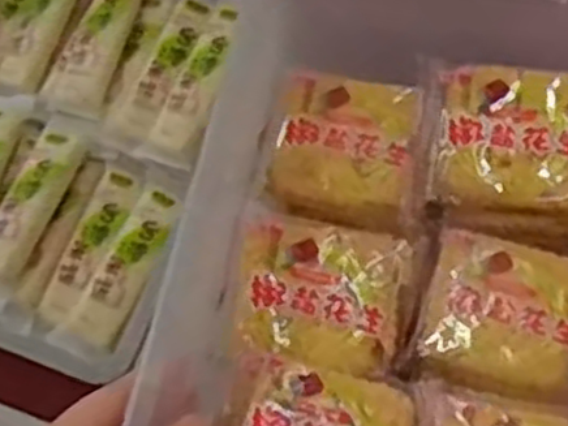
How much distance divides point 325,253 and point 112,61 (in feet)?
0.806

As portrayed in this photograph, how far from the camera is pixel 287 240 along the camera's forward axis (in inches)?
17.60

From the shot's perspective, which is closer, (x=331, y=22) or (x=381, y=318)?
(x=381, y=318)

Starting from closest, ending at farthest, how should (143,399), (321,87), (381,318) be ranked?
(143,399) < (381,318) < (321,87)

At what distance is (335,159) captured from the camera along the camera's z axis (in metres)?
0.467

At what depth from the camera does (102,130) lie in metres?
0.596

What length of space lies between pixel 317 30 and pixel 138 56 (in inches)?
6.66

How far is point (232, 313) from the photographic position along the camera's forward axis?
1.442 ft

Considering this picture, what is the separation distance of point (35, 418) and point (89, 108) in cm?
21.5

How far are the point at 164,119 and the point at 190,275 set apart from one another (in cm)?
19.7

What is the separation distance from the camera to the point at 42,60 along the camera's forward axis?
0.631 metres

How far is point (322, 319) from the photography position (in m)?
0.435

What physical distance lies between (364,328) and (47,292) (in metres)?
0.228

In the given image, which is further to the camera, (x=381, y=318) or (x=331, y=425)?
(x=381, y=318)

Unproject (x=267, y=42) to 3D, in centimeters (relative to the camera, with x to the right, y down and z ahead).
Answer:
(-0.8, -8.5, 46.5)

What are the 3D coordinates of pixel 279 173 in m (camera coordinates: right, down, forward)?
(-0.002, -0.020, 0.470)

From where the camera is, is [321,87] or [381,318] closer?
[381,318]

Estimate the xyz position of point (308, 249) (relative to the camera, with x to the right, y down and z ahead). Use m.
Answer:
(0.012, 0.017, 0.447)

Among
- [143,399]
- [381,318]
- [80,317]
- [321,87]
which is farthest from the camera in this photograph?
[80,317]

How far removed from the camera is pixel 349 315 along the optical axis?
43.6 centimetres

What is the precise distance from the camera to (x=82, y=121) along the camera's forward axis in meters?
0.601

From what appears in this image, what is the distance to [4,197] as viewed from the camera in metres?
0.592

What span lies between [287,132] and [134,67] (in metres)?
0.183
